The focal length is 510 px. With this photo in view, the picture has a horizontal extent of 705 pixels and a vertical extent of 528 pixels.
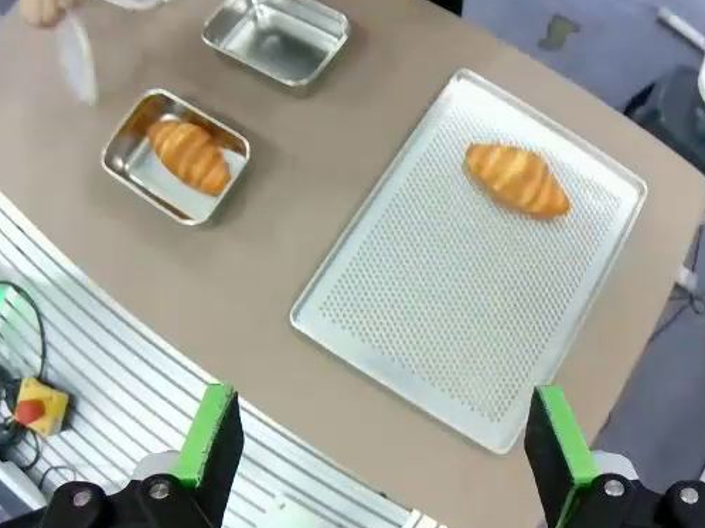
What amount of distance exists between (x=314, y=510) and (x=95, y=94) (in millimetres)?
686

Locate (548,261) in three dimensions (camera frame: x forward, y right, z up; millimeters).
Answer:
(607, 244, 3)

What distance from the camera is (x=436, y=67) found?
66.0cm

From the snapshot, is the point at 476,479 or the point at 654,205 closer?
the point at 476,479

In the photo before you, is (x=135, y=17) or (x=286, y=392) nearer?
(x=286, y=392)

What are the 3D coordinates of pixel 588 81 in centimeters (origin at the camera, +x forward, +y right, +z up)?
(160.3, 83.0, 64.8)

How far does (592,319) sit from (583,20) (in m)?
1.550

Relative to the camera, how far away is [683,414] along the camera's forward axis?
1.390 meters

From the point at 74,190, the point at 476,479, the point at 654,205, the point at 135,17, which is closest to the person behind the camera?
the point at 476,479

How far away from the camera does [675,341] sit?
143.1 cm

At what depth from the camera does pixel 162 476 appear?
0.313ft

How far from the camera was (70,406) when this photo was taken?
0.741 meters

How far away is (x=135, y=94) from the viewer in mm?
678

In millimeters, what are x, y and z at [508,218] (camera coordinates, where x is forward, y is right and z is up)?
(619, 195, 56)

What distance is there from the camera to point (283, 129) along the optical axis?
0.654 metres

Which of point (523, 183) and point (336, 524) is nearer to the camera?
point (523, 183)

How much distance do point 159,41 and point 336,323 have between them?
49.9cm

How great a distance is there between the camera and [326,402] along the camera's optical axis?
0.593 m

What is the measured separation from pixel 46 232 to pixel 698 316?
1.799 metres

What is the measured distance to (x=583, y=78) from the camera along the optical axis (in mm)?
1606

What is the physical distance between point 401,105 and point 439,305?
0.266m

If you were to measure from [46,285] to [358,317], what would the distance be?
564 millimetres

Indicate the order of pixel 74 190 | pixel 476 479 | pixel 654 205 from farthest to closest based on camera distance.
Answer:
pixel 74 190, pixel 654 205, pixel 476 479
